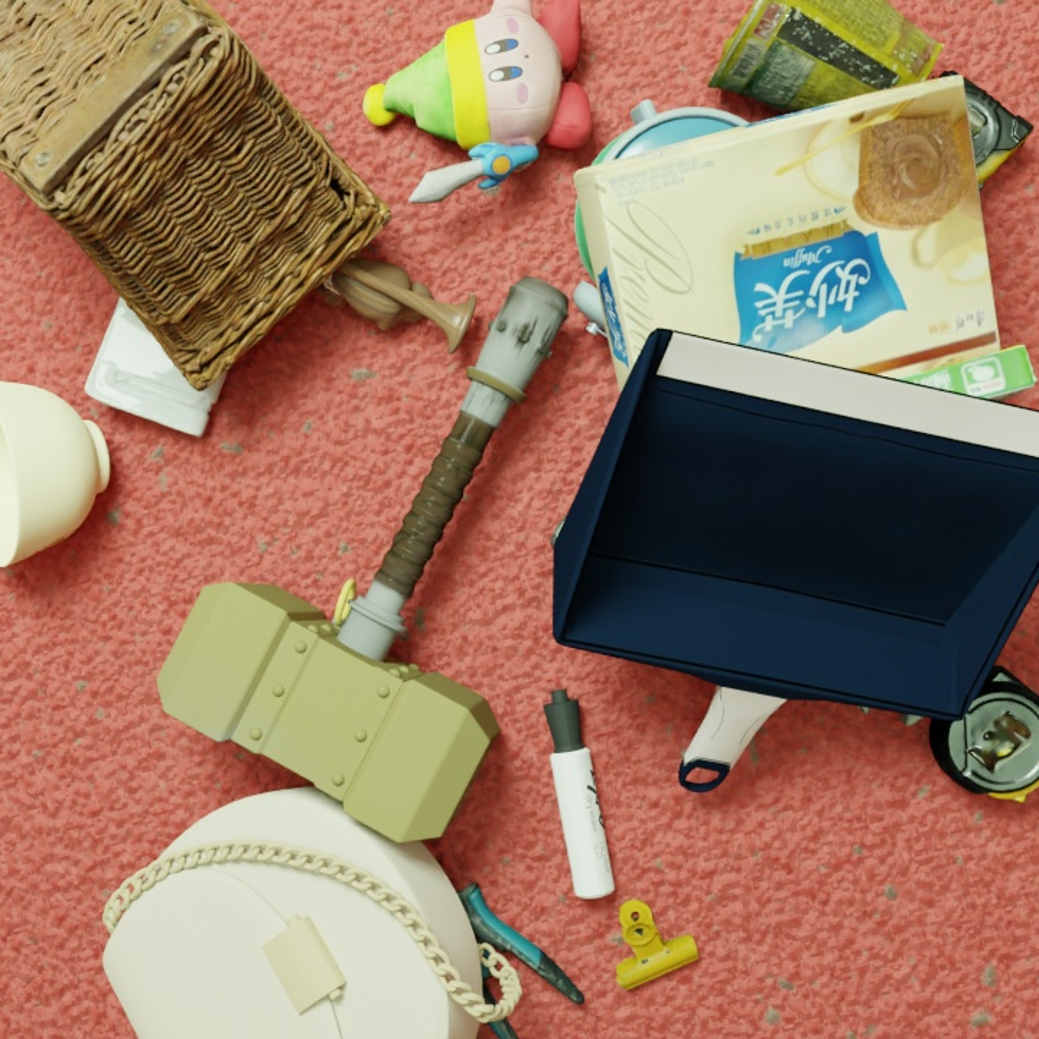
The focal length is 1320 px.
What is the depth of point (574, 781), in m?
0.80
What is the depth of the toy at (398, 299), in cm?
83.1
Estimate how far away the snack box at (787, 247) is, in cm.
73.4
